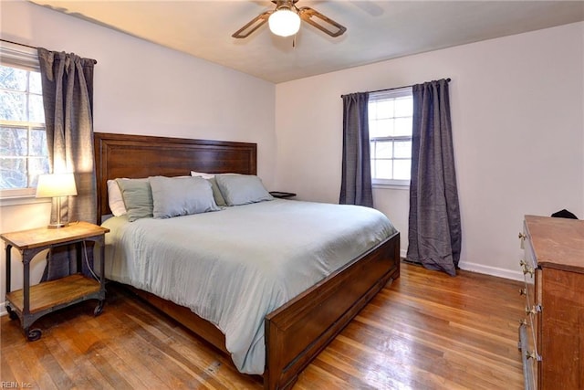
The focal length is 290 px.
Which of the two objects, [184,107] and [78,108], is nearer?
[78,108]

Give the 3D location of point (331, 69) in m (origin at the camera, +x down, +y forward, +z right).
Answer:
(-1.68, 3.94, 0.53)

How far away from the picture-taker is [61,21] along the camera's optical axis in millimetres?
2475

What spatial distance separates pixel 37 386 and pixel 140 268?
0.81 m

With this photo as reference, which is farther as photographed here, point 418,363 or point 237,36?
point 237,36

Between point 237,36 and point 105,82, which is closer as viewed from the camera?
point 237,36

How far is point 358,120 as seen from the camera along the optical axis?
3.75 m

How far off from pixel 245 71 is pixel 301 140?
1.25m

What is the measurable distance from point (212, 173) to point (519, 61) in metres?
3.50

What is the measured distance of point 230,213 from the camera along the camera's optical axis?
271 cm

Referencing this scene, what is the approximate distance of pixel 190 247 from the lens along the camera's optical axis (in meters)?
1.85

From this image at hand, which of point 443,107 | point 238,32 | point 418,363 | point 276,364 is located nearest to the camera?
point 276,364

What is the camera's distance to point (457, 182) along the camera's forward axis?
3.26m

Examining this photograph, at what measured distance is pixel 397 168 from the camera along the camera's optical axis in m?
3.71

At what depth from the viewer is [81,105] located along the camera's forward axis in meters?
2.50

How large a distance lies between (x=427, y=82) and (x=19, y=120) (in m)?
3.88

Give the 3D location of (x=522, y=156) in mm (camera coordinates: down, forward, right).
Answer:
(-380, 2902, 2285)

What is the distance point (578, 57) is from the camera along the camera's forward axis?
2.63 m

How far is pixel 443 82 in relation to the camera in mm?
3189

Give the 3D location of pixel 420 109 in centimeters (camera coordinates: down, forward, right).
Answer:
(-98, 334, 146)

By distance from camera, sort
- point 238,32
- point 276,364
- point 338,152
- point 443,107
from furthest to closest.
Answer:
point 338,152, point 443,107, point 238,32, point 276,364

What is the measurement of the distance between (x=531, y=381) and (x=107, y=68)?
12.3 ft

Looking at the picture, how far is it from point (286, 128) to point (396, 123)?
1686 mm
